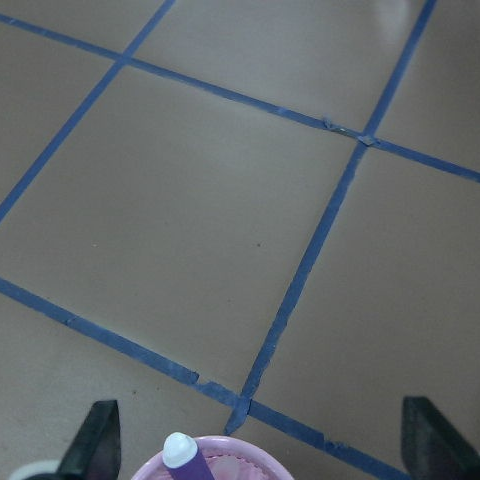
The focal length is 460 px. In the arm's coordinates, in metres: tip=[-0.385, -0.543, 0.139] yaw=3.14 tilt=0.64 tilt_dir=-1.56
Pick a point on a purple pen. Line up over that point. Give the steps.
Purple pen: pixel (184, 460)
Going straight down, the gripper lands at: (249, 455)
Error right in the image ≈ -0.029 m
Error up in the image ≈ -0.013 m
Image right, in the arm's axes = (cos(yaw), sin(yaw)) = (cos(3.14), sin(3.14)) = (-1.000, 0.002)
Image up, in the arm's axes = (-sin(yaw), cos(yaw)) = (-0.002, -1.000)
Move = error right × image right + error up × image up = -0.029 × (-1.000, 0.002) + (-0.013) × (-0.002, -1.000) = (0.029, 0.013) m
Target = tip + move = (-0.385, -0.543) + (0.029, 0.013) = (-0.356, -0.530) m
Distance to move = √(0.029² + 0.013²) = 0.032 m
Already lined up (within 0.02 m)? 0.032 ≥ 0.02, so no
